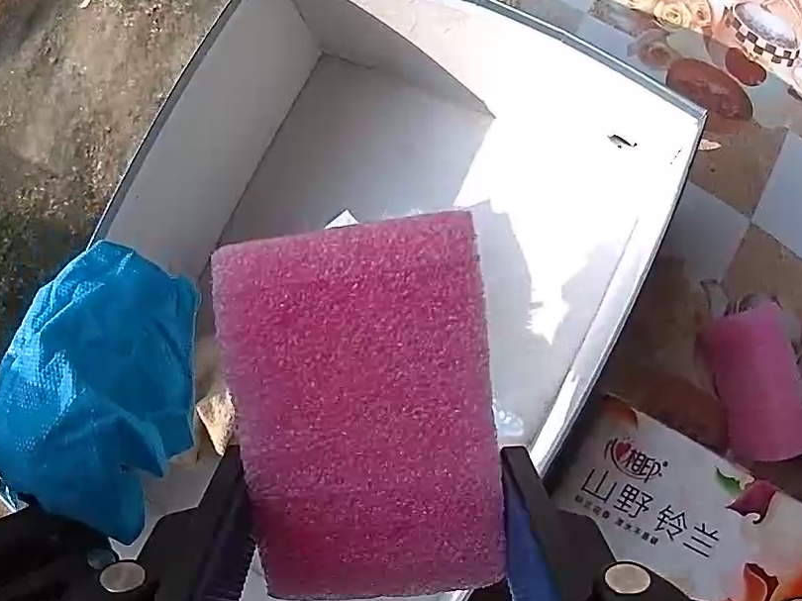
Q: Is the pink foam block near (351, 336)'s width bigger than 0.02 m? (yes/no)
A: Yes
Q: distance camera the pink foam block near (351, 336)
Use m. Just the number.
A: 0.106
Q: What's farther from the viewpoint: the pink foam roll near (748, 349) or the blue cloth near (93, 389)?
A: pink foam roll
